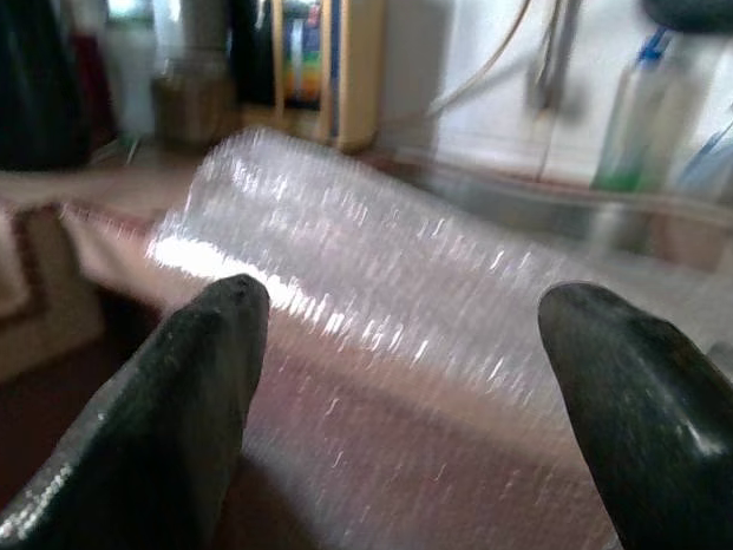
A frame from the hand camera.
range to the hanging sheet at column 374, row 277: 34.4 cm
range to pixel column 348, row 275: 35.0 cm
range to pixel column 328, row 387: 35.6 cm
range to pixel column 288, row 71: 74.0 cm
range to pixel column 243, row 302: 8.5 cm
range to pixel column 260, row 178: 47.3 cm
